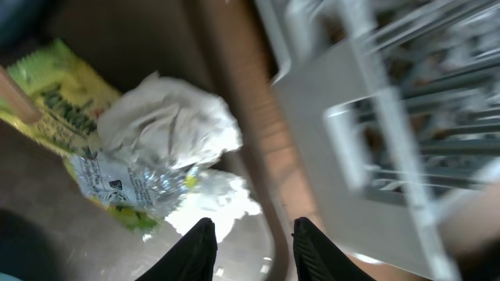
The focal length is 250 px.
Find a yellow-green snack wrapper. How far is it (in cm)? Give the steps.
Location: (72, 94)
Edges: (32, 138), (84, 61)
Apparent size = sqrt((84 - 32)**2 + (138 - 61)**2) = 93 px
True size ~ 5.7 cm
Distance = focal length * true size / apparent size = 250 * 5.7 / 93 = 15.3 cm
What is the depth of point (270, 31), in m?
0.18
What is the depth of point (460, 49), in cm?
26.4
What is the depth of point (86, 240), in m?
0.17
